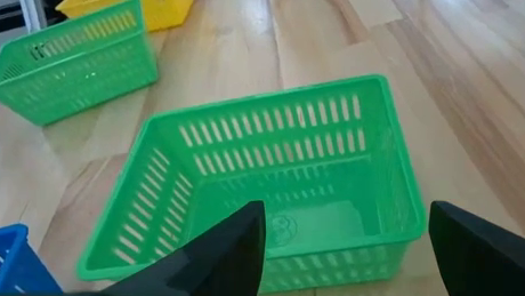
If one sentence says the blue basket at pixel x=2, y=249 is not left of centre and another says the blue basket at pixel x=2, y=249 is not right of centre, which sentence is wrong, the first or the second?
the first
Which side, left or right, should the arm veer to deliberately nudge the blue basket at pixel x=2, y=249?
left
